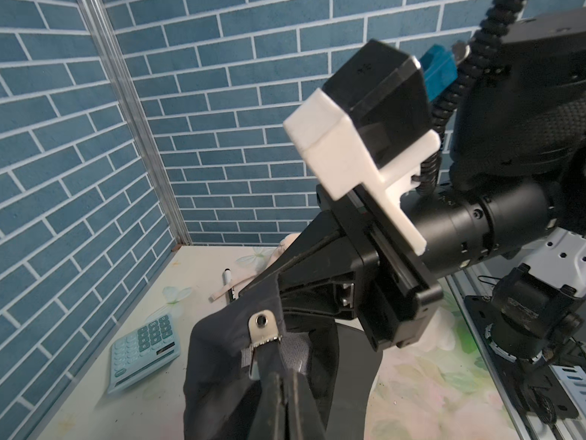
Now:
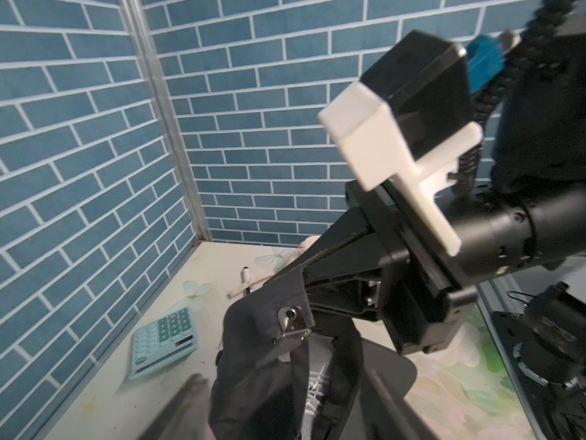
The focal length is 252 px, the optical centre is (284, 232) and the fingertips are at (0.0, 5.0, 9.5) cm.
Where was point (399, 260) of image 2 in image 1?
[370, 262]
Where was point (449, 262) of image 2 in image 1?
[416, 262]
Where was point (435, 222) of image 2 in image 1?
[401, 225]
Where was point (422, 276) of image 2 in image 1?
[392, 276]
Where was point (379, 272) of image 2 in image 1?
[352, 275]
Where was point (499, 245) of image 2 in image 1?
[461, 241]
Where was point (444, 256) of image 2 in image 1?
[411, 256]
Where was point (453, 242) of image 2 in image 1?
[418, 242]
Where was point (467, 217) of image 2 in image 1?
[431, 216]
